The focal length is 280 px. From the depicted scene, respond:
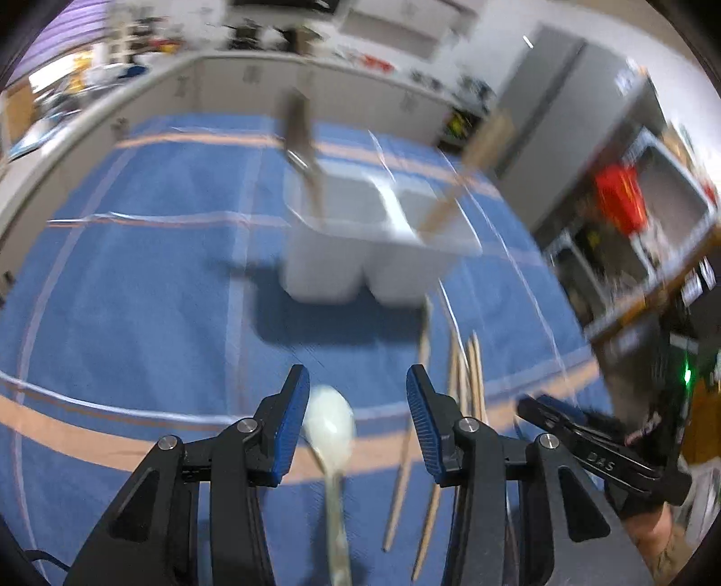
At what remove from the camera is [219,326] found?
0.200m

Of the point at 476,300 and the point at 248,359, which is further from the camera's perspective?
the point at 476,300

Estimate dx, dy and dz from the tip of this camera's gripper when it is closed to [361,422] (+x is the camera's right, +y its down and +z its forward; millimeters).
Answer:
(2, 58, 66)

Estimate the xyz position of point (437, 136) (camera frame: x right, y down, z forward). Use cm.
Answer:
(68.5, -142.0, 203.6)

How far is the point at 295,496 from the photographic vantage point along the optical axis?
150 mm

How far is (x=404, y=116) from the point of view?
1.831 m

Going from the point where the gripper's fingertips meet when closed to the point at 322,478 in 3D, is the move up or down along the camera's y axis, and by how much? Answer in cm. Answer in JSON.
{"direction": "down", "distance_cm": 8.9}

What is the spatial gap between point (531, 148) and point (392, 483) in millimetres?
1776

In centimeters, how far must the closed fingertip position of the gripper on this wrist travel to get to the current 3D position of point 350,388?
8.7

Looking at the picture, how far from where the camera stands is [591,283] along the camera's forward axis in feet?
4.462

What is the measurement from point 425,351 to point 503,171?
1730 mm

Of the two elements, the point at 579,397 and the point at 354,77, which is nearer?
the point at 579,397

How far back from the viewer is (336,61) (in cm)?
144.5

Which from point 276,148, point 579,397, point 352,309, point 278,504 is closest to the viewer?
point 278,504

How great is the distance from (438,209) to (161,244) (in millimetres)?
271

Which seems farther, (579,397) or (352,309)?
(579,397)

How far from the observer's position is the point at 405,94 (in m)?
1.671

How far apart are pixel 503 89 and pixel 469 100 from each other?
23.36 inches

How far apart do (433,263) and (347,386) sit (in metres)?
0.120

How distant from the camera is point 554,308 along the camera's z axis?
38.2 centimetres

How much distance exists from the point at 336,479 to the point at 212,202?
300 millimetres

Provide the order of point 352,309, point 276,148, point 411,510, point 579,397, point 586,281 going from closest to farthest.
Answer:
point 411,510 < point 352,309 < point 579,397 < point 276,148 < point 586,281

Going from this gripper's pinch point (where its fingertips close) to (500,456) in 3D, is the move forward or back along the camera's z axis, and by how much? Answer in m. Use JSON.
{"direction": "back", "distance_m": 0.070}

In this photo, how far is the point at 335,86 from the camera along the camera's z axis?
1.544 m

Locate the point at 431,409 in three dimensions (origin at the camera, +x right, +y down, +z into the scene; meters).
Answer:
(0.024, 0.036, 0.085)

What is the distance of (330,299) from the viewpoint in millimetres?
247

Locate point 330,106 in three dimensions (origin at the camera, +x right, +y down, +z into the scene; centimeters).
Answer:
(-21.3, -143.4, 167.6)
